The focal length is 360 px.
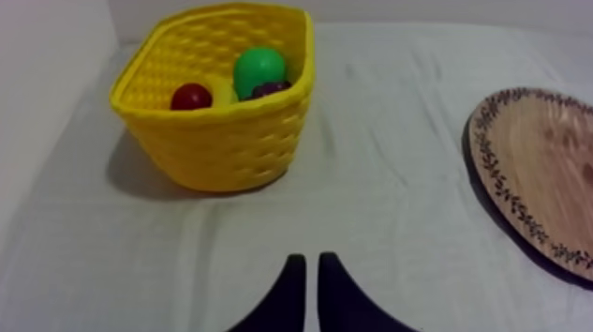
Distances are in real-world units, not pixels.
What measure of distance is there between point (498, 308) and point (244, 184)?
249mm

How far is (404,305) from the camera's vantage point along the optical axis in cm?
25.6

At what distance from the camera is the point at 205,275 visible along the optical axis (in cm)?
28.9

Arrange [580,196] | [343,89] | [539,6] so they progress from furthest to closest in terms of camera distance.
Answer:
[539,6], [343,89], [580,196]

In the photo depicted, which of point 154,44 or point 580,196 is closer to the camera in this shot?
point 580,196

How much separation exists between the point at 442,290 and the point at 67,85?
0.577 meters

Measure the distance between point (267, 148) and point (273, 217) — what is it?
0.066m

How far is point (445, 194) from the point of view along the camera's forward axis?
32.5cm

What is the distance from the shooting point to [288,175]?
0.364 m

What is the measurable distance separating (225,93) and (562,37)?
681 mm

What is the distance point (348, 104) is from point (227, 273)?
0.826 feet

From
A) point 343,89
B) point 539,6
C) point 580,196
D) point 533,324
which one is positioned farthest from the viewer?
point 539,6

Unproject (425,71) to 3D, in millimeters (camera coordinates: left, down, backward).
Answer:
(-183, -134, -481)

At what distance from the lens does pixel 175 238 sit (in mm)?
318

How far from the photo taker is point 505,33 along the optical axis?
0.574 meters

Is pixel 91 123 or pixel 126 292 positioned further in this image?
pixel 91 123

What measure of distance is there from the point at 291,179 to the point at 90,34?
47.7 cm

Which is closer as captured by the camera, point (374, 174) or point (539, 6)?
point (374, 174)

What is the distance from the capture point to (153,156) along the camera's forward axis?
1.043 ft

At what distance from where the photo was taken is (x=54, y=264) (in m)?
0.302

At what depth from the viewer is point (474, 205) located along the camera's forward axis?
312 mm

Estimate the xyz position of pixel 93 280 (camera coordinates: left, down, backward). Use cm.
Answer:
(19.1, 10.7, -28.8)

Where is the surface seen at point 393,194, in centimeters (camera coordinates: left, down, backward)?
(-9.2, 2.7, -33.4)
